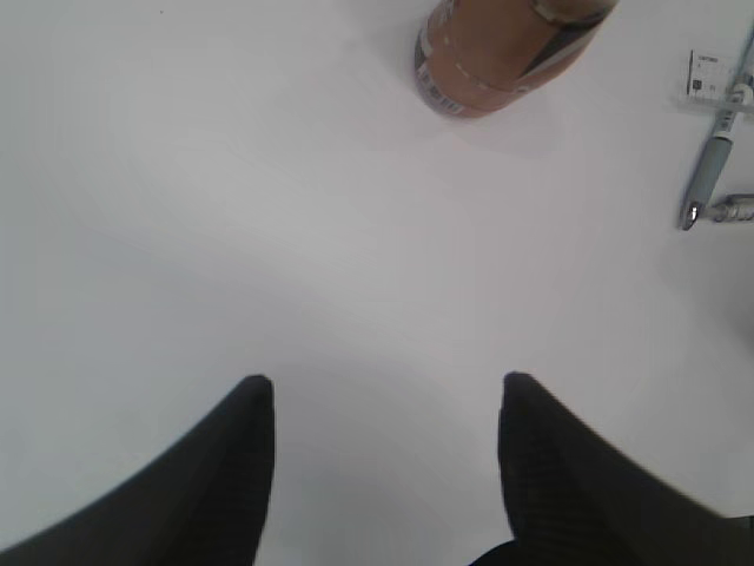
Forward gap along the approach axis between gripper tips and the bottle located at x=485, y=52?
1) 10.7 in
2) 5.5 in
2
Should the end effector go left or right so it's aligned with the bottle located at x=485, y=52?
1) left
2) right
2
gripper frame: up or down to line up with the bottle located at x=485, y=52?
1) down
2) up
2
